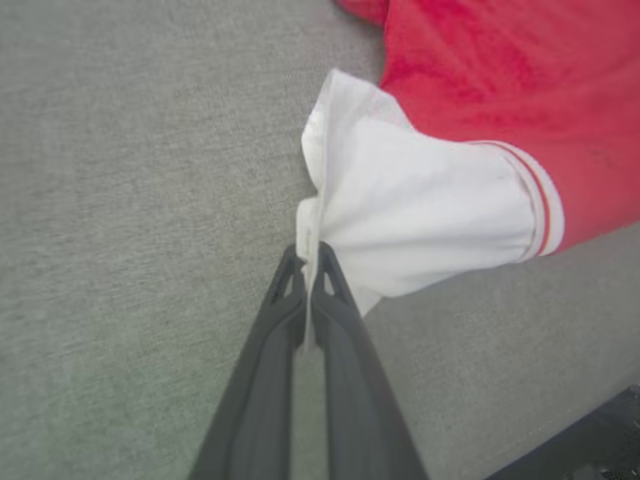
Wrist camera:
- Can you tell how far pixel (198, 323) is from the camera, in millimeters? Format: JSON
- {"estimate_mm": 134}
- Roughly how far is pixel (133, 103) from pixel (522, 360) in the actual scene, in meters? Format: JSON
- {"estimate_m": 0.226}
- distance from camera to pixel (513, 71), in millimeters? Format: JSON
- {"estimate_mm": 171}
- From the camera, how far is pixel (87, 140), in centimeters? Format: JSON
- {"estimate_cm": 14.5}
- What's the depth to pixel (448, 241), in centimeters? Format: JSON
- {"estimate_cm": 13.6}
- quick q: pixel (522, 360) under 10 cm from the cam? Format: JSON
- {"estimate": false}
